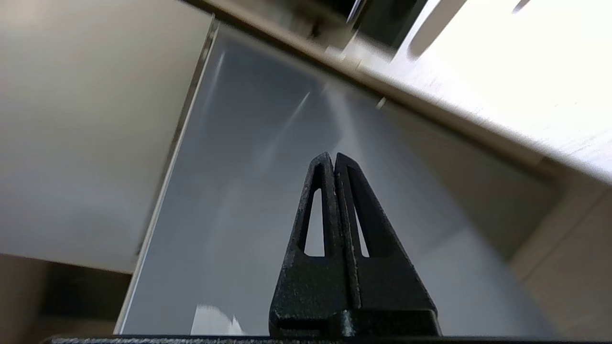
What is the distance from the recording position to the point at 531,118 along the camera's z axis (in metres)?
0.322

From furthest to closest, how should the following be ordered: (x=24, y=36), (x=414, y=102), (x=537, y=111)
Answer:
(x=414, y=102) > (x=24, y=36) > (x=537, y=111)

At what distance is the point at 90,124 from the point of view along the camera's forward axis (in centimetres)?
59.7

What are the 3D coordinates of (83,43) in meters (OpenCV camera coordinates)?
(-0.396, -0.226, 0.542)

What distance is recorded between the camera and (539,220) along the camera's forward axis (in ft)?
3.387

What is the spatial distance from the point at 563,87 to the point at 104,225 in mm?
831

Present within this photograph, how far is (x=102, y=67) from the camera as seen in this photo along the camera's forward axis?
56.3 cm

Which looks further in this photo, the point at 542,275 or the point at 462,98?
the point at 542,275

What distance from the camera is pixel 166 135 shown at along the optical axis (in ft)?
2.113

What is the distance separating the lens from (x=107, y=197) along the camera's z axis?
0.662 m

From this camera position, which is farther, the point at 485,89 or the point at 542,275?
the point at 542,275

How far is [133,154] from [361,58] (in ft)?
1.796

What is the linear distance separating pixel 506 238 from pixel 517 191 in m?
0.183

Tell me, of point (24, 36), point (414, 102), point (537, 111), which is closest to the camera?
point (537, 111)

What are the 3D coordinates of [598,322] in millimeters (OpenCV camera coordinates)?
(795, 416, 839)

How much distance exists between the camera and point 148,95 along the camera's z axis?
0.603 meters

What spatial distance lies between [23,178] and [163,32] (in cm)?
40.4

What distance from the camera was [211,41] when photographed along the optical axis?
0.602m

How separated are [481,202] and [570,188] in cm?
34.9

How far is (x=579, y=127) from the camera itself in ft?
0.912

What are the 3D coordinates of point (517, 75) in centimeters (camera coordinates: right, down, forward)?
(24.1, -10.9, 35.2)

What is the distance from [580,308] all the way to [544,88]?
0.915 metres
